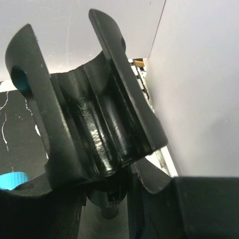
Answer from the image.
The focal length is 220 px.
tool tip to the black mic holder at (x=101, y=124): 77 mm.
